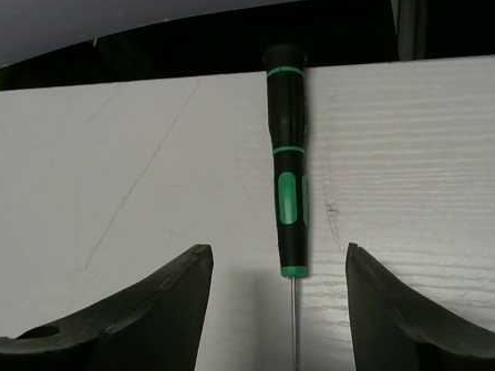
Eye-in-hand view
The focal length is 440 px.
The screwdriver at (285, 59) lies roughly 0.086 m from the fingertips.
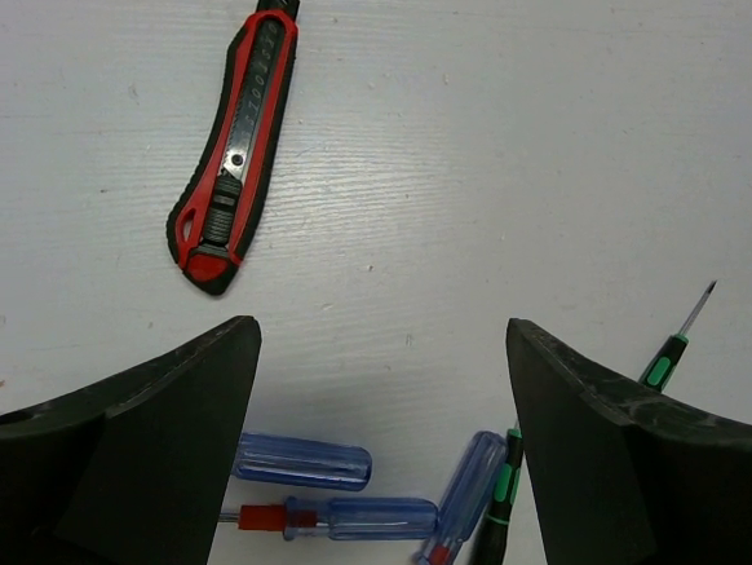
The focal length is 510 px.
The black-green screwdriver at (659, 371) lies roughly 0.239 m from the fingertips.
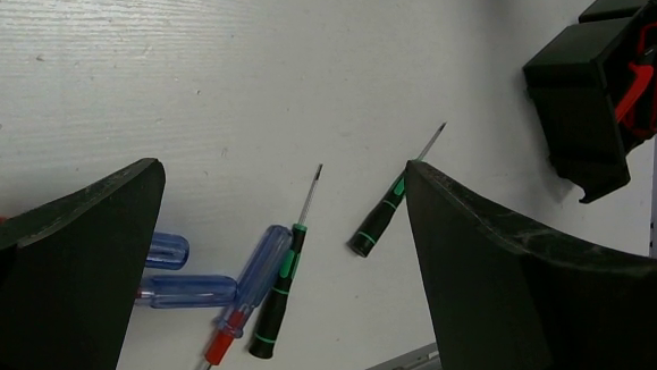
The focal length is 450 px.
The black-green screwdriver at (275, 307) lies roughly 0.213 m from the fingertips.
